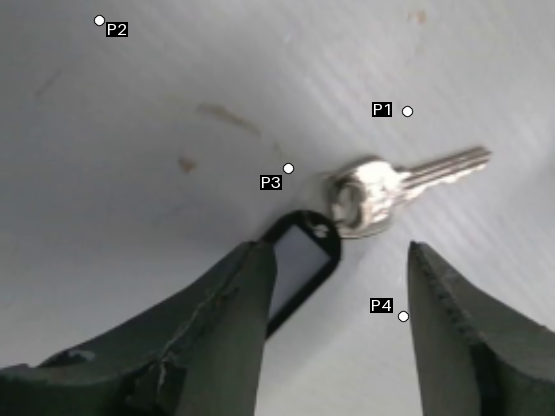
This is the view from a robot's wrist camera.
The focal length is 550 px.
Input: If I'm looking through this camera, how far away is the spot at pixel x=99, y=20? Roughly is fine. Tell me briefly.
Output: I'd say 0.12 metres.
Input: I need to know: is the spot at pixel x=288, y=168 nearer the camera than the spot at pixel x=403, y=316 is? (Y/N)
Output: Y.
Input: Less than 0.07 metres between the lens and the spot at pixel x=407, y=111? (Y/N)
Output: N.
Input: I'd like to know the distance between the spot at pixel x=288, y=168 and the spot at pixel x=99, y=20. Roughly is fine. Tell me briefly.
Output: Roughly 0.06 metres in a straight line.
